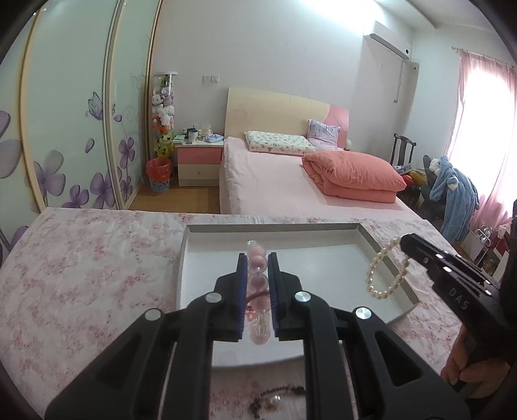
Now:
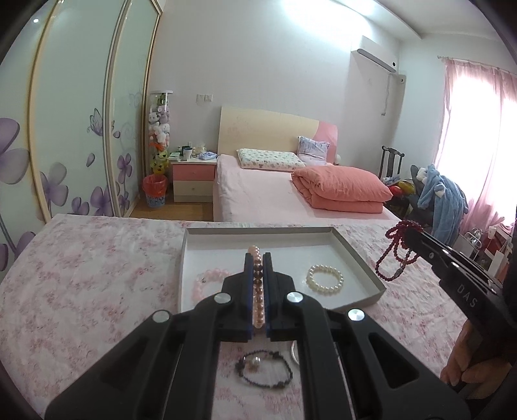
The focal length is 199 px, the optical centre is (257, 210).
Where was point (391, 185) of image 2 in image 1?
[403, 174]
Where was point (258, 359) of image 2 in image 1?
[277, 397]
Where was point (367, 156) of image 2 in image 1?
[379, 142]
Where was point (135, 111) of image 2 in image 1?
[138, 94]
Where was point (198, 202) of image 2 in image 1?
[203, 186]
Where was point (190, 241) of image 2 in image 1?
[191, 241]
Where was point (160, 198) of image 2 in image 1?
[164, 182]
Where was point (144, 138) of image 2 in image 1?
[148, 120]
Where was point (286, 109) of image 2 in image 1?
[296, 91]
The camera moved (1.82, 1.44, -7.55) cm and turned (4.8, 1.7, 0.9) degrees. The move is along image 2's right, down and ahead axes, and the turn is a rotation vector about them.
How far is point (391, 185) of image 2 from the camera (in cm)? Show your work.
In image 1: (403, 174)
Lens distortion: too large to triangulate
Depth by eye ≈ 201.9 cm
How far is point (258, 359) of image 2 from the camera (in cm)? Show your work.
In image 1: (277, 397)
Lens distortion: too large to triangulate
Depth by eye ≈ 19.1 cm
